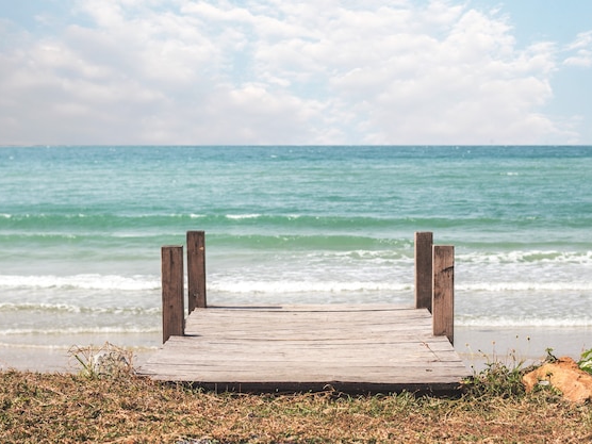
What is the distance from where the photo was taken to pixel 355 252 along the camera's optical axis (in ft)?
55.4

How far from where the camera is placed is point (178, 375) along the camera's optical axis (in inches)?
226

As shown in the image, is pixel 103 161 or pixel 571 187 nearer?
pixel 571 187

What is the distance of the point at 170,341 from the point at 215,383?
1066 millimetres

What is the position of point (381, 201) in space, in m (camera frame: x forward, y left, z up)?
(29.80, -3.76, 0.89)

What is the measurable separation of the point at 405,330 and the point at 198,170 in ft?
151

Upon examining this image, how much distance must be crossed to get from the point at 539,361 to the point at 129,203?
79.3ft

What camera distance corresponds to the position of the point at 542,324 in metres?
10.1

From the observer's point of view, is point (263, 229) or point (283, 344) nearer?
point (283, 344)

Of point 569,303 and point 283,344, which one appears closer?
point 283,344

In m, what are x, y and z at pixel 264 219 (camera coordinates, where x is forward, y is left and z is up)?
(24.31, 1.12, 0.08)

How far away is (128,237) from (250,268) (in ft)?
22.9

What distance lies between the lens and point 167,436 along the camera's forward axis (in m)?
4.58

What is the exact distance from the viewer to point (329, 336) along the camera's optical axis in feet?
22.4

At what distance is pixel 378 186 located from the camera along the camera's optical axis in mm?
36479

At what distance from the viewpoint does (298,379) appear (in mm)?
5629

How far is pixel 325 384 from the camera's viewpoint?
5595 millimetres

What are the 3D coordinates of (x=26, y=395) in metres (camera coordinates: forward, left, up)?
(5.46, 2.15, -1.39)

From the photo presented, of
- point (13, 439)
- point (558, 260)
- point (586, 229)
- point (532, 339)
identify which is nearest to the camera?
point (13, 439)

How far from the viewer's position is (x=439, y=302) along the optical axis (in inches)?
255

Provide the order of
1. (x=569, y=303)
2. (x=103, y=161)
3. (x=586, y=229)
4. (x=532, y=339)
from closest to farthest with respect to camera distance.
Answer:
1. (x=532, y=339)
2. (x=569, y=303)
3. (x=586, y=229)
4. (x=103, y=161)

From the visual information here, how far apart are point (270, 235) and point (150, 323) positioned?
9.71m

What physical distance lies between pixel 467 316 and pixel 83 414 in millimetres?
6903
